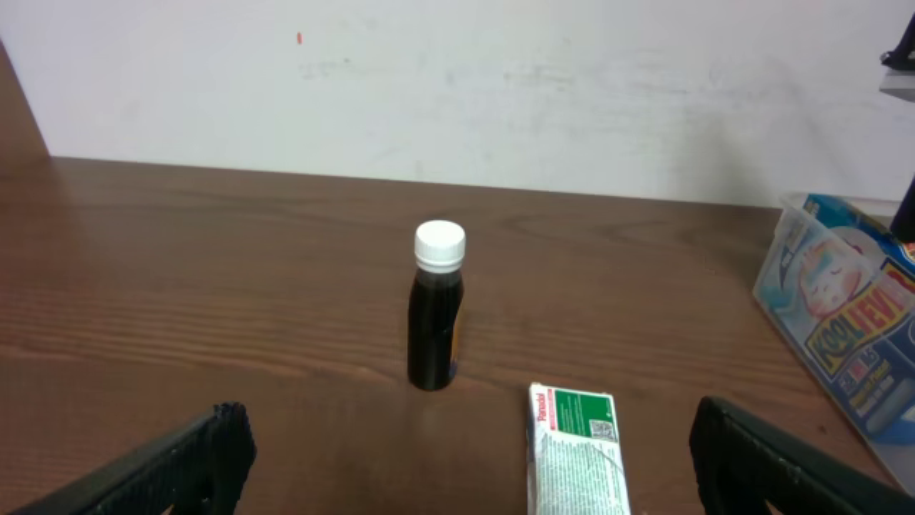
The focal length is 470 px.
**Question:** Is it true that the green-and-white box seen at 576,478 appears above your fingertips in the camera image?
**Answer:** no

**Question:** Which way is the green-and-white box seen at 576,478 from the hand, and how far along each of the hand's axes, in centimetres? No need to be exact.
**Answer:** right by 6 cm, then down by 13 cm, then forward by 9 cm

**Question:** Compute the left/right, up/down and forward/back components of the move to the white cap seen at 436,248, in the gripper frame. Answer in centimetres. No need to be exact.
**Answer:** left by 1 cm, then down by 4 cm, then forward by 17 cm

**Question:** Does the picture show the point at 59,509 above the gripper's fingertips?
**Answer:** no

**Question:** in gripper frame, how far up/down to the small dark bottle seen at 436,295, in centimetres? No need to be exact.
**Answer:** down by 7 cm

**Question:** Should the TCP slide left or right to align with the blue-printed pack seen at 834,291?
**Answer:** right

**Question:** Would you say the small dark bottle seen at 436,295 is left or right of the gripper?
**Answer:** left

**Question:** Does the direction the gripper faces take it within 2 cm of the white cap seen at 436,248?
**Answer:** no

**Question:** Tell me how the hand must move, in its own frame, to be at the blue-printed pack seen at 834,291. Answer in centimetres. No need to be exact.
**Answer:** right by 28 cm, then down by 10 cm, then forward by 23 cm

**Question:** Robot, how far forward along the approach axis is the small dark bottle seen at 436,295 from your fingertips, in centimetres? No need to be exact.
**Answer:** approximately 17 cm

